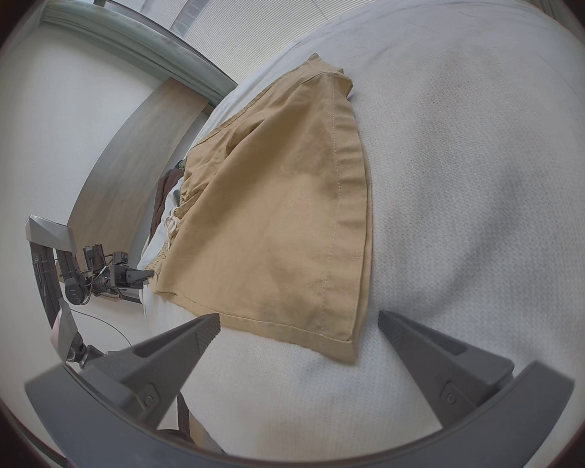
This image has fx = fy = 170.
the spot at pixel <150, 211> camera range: 80.8 cm
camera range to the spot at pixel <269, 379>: 10.1 cm
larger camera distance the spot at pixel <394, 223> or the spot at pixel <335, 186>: the spot at pixel <335, 186>
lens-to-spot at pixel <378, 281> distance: 8.0 cm
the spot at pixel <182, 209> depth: 36.1 cm
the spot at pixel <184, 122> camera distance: 95.1 cm
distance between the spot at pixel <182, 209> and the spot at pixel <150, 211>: 71.5 cm
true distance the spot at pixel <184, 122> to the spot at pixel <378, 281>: 143.9 cm
